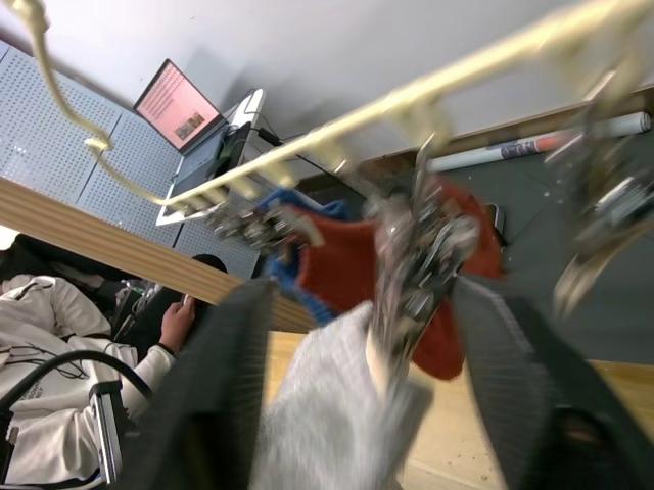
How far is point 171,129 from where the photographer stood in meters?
1.42

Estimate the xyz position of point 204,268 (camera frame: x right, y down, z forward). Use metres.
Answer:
(-0.199, 0.044, 0.649)

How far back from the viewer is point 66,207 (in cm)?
53.3

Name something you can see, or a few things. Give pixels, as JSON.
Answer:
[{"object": "metal clip", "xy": [414, 260]}]

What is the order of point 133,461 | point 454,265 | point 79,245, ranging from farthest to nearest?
1. point 79,245
2. point 454,265
3. point 133,461

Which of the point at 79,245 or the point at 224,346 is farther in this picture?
the point at 79,245

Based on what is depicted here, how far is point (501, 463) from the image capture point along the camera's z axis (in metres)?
0.07

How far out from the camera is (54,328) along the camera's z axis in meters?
1.05

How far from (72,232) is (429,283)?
1.910 ft

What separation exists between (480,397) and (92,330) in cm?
125.3

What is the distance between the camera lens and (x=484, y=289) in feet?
0.29

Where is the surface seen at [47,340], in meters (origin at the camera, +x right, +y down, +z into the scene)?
(-0.708, 0.249, 0.995)

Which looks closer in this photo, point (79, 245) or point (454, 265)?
point (454, 265)

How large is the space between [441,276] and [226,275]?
23.89 inches

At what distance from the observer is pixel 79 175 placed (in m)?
1.48

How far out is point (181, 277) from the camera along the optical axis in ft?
2.07

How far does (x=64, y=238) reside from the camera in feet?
1.77
